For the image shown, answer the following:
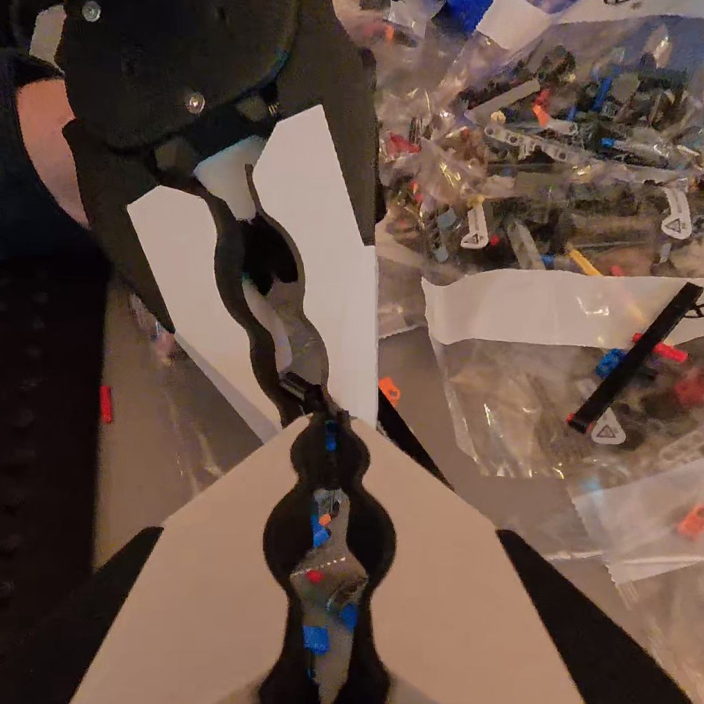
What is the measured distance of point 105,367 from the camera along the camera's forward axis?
0.309 m

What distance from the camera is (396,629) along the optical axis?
70mm

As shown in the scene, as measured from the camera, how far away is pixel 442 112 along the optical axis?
420mm

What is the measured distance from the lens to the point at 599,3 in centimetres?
44.3

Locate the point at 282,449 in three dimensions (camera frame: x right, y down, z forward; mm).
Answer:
(-15, 21, 114)

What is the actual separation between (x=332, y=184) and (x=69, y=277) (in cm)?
22.8

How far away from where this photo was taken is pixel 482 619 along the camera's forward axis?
7.2 centimetres

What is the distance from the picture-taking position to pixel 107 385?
30.0 centimetres

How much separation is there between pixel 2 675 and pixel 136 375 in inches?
10.06

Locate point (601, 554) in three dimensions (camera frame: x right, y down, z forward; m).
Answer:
(0.103, 0.085, 0.223)

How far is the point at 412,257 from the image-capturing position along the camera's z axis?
0.327m

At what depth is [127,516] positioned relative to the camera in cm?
24.3

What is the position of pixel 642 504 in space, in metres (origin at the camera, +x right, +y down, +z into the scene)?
(0.124, 0.067, 0.235)

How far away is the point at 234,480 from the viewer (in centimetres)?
10.3
